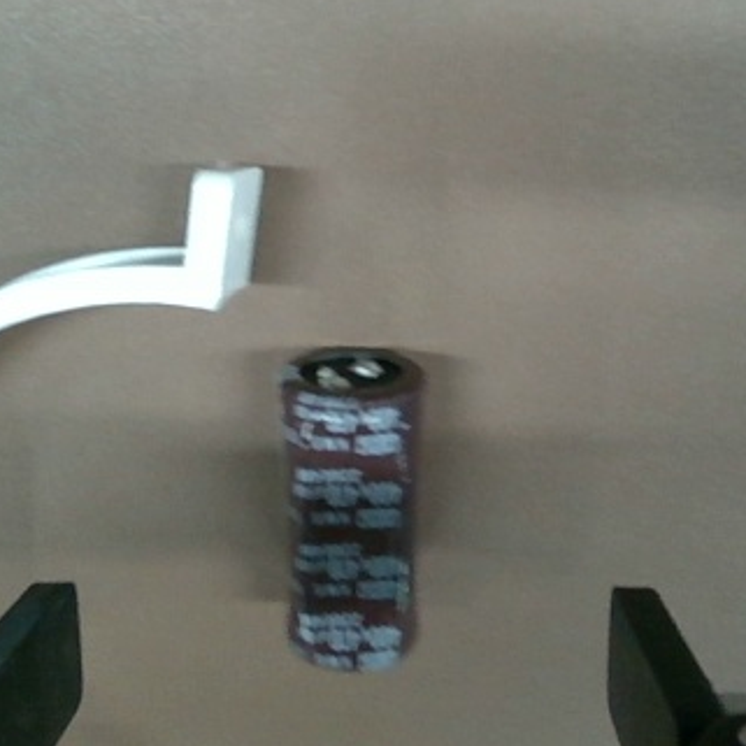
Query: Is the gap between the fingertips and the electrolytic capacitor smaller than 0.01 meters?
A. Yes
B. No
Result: B
